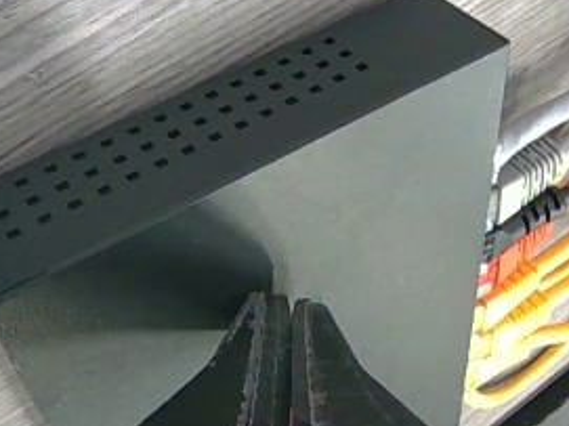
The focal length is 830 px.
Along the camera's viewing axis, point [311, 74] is 0.143 meters out.
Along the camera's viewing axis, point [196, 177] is 0.127 meters out.
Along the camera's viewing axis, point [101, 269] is 0.121 meters out.
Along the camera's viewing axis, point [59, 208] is 0.125 meters out.
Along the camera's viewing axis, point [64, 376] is 0.130 meters out.
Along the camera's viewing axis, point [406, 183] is 0.154 meters out.
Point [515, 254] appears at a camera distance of 0.219 meters.
